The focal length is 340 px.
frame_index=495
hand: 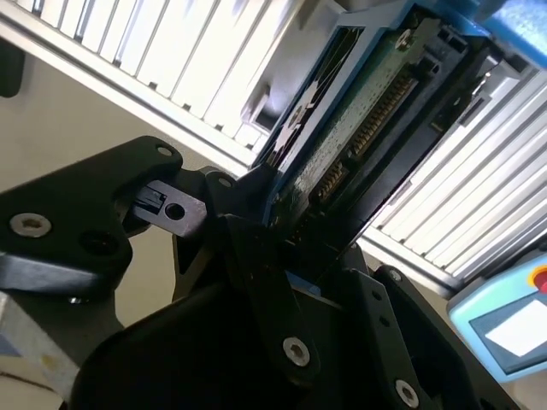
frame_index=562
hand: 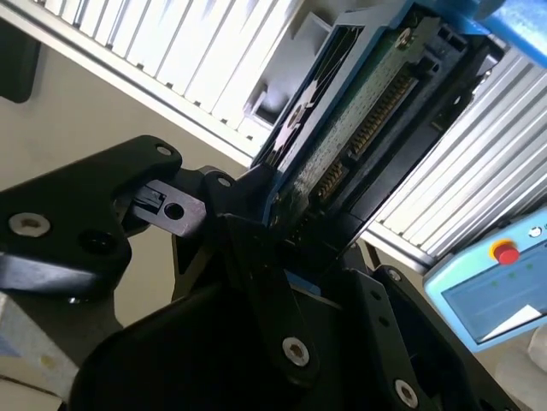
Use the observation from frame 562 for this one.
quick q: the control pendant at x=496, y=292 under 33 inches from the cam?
Yes.
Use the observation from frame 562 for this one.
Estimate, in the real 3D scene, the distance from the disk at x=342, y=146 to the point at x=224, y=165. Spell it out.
Fifty inches.
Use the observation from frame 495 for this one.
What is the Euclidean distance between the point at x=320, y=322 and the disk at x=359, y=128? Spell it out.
Two inches.
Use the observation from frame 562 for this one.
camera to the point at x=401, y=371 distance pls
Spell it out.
Three inches.
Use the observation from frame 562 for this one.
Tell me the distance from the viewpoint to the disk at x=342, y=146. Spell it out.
Four inches.
